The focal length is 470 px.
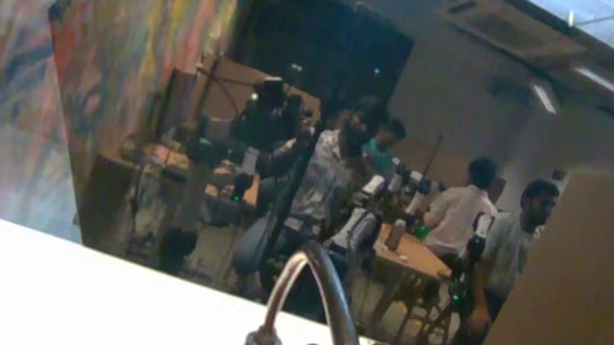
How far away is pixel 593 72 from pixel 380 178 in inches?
12.37

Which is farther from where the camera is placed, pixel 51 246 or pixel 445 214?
pixel 445 214

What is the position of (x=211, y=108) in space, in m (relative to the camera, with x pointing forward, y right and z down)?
(0.565, -0.109, -0.073)

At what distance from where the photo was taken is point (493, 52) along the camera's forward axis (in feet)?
1.92

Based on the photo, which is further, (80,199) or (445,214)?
(445,214)

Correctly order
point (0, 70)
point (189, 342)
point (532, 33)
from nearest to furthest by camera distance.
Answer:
point (189, 342), point (0, 70), point (532, 33)

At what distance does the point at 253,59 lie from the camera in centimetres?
55.9

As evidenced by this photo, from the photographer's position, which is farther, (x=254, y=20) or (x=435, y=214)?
(x=435, y=214)

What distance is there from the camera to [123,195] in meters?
0.57

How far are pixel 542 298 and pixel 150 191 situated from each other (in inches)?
22.28

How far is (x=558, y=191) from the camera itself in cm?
62.9

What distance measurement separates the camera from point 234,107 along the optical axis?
568 millimetres

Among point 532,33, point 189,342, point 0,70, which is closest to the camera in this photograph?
point 189,342

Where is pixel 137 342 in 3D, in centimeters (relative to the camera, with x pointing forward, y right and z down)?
(47.8, -17.0, 17.3)

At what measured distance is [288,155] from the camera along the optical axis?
58.5 centimetres

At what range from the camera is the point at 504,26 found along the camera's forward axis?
0.58m

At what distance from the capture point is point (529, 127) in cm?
60.8

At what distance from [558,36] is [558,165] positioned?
170 millimetres

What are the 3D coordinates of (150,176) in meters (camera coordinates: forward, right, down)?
(0.574, -0.183, 0.006)

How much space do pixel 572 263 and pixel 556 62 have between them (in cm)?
29.2

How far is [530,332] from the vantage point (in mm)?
670

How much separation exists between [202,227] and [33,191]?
0.19 m

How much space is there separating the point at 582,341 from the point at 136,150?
27.50 inches
